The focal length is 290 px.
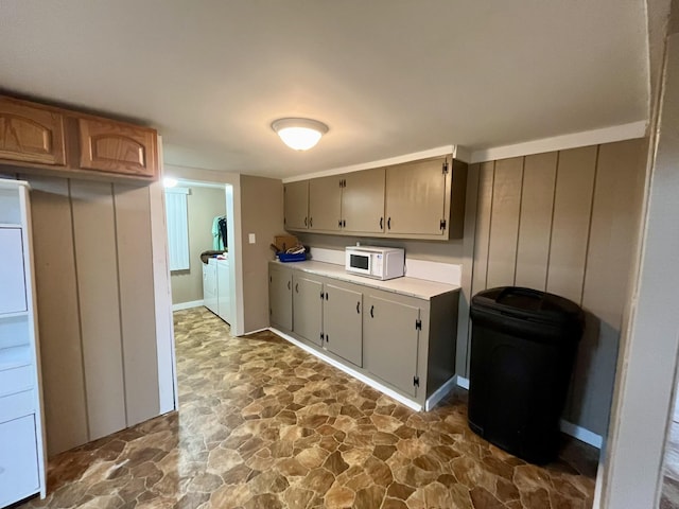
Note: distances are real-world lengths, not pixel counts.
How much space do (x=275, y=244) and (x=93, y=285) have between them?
228cm

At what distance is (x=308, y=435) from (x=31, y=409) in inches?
64.9

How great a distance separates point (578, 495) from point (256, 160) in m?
3.54

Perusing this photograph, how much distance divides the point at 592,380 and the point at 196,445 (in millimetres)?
2872

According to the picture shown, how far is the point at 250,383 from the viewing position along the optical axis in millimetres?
2848

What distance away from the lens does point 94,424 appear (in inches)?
81.7

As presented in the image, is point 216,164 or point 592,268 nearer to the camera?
point 592,268

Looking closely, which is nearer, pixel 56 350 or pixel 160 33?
pixel 160 33

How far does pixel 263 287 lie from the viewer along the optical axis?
13.5 feet

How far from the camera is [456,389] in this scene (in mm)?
2771

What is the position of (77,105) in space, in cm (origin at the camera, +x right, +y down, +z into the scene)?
(-150, -86, 167)

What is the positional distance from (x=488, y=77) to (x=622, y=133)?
4.34ft

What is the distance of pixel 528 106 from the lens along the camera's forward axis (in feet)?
5.24

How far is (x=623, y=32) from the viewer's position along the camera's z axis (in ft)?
3.13

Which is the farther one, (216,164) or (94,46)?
(216,164)

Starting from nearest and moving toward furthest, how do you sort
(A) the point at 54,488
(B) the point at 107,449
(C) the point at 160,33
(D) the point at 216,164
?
(C) the point at 160,33, (A) the point at 54,488, (B) the point at 107,449, (D) the point at 216,164

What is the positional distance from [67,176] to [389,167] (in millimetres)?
2474

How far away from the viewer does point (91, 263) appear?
6.58ft

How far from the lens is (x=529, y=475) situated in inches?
71.8

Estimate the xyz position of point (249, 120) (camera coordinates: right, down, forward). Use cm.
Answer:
(-57, -86, 185)

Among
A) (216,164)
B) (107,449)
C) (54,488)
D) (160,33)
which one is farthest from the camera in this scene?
(216,164)

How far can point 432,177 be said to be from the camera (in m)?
2.54

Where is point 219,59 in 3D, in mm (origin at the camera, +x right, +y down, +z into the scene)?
(-491, -793, 1181)
